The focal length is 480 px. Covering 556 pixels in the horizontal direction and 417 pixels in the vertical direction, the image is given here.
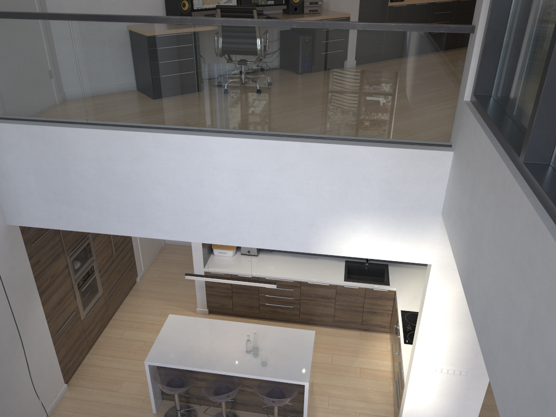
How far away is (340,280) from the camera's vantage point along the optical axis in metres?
6.68

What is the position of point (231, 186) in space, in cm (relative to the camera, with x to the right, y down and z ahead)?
(-40, -19, 414)

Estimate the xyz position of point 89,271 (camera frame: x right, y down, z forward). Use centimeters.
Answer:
(-250, 84, 638)

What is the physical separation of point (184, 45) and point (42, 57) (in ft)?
4.05

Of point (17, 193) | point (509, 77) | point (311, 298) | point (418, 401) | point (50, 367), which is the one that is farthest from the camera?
point (311, 298)

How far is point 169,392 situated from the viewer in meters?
5.23

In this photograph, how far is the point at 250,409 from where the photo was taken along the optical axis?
5.76 metres

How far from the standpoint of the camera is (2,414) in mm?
4900

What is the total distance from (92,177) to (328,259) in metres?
3.85

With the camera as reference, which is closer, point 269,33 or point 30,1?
point 269,33

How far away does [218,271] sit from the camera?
688 centimetres

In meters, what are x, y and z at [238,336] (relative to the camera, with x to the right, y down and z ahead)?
(-0.47, 1.52, 5.72)

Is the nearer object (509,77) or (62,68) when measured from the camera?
(509,77)

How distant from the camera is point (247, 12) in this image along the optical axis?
17.7 feet

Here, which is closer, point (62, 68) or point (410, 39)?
point (410, 39)

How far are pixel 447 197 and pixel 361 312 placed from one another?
3422 millimetres

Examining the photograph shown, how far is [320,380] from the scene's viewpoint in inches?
245

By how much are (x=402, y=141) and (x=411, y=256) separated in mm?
1023

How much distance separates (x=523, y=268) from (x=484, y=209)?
27.6 inches

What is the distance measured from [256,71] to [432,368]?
3308mm

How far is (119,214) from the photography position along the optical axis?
4.46 meters

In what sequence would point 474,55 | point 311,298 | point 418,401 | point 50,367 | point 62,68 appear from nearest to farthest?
point 474,55
point 62,68
point 418,401
point 50,367
point 311,298

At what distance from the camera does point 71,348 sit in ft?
20.0
